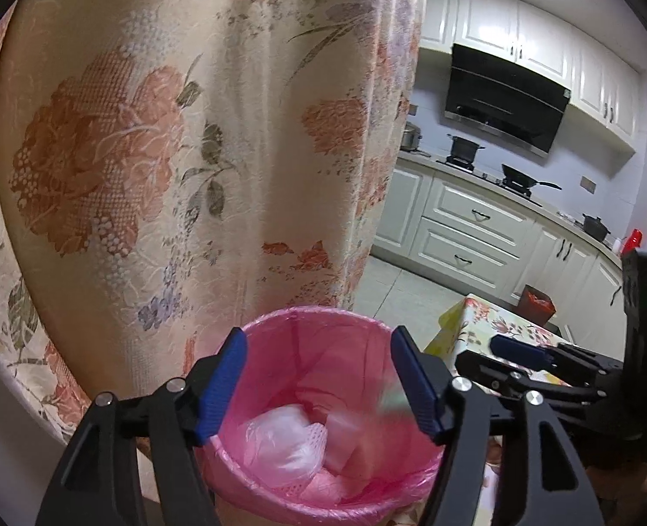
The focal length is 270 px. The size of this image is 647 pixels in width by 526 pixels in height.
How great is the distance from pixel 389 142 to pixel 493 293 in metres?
1.566

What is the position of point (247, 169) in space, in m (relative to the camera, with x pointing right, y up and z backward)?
(-0.064, 0.078, -0.209)

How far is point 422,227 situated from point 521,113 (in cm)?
119.3

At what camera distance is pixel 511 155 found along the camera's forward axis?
1.594m

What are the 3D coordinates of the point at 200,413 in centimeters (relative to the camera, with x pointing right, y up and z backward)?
(-3.7, -4.6, -6.7)

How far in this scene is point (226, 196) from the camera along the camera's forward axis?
0.201 metres

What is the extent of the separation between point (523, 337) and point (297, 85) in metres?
0.596

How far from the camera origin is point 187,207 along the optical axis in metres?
0.166

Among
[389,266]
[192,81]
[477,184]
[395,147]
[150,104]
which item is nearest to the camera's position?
[150,104]

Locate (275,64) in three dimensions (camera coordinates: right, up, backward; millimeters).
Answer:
(-39, 165, -177)

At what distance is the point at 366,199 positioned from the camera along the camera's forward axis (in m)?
0.477

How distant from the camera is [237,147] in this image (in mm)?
188

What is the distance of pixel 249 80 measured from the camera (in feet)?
0.539

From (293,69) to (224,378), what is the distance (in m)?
0.242

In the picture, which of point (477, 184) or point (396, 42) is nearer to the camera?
point (396, 42)

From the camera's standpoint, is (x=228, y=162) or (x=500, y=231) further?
(x=500, y=231)

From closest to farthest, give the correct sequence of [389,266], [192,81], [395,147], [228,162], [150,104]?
[150,104] → [192,81] → [228,162] → [395,147] → [389,266]

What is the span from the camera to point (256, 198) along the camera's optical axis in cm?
23.5

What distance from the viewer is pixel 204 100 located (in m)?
0.141

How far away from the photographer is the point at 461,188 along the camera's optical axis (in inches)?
57.53

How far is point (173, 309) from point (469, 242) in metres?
1.751

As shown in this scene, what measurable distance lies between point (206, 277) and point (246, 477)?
0.164m
